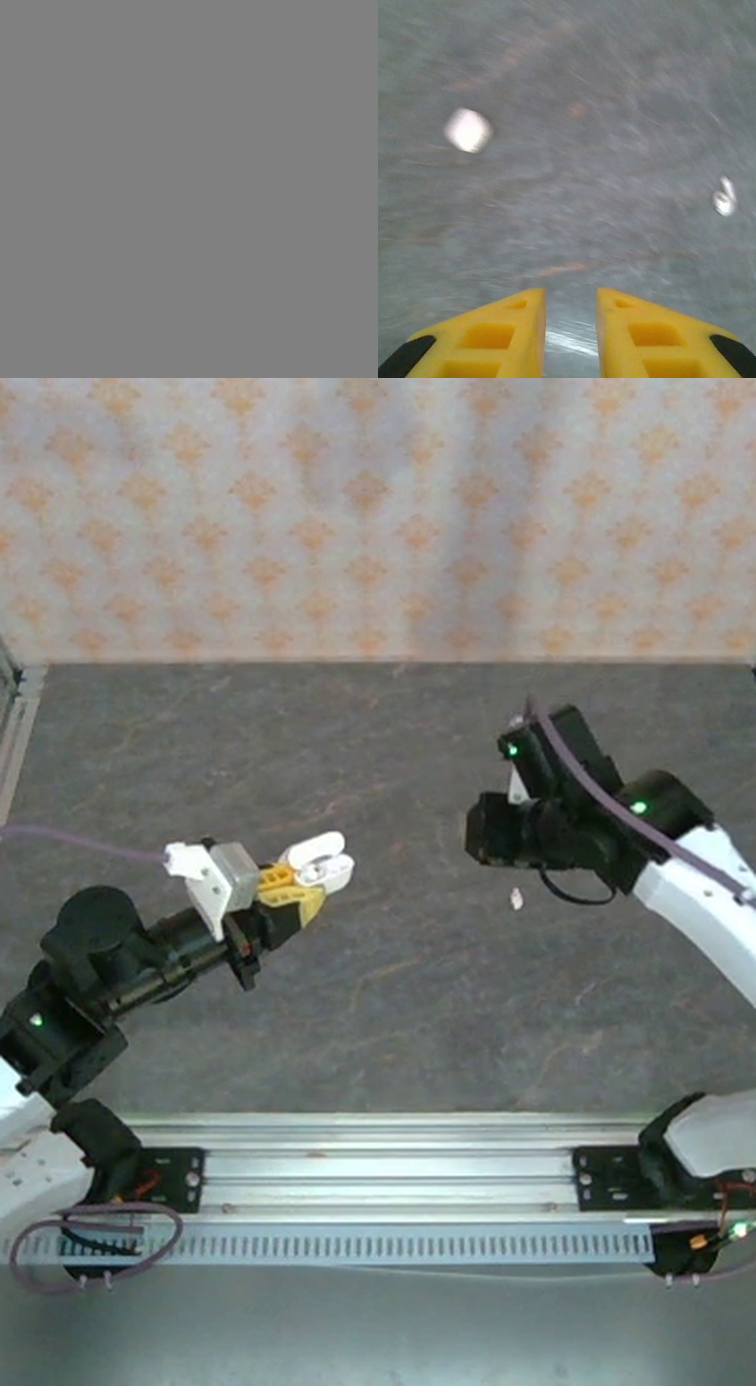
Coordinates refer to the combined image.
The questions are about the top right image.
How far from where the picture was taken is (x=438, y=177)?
0.40m

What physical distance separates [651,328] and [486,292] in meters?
0.32

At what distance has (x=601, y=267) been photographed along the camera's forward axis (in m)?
0.32

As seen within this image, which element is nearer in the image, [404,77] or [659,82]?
[659,82]

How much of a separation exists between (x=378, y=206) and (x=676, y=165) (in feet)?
1.31

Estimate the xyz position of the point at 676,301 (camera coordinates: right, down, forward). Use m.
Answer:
(0.103, 0.106, 0.290)

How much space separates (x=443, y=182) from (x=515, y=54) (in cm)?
18.4

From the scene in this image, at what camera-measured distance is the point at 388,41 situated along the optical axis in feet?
1.48

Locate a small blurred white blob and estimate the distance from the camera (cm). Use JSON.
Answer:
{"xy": [468, 130], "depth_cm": 36.4}

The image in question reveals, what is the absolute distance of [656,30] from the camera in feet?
1.03

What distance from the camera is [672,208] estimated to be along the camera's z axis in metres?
0.30

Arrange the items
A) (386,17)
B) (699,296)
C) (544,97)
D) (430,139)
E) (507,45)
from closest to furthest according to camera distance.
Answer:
(699,296)
(544,97)
(507,45)
(430,139)
(386,17)

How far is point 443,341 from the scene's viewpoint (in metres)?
0.06

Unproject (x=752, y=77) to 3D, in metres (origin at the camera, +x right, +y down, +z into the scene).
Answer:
(0.172, -0.104, 0.281)

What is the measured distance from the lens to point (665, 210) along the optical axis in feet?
0.98

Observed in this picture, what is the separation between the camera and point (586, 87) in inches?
13.28

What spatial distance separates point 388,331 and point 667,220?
0.39m

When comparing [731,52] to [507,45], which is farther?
[507,45]
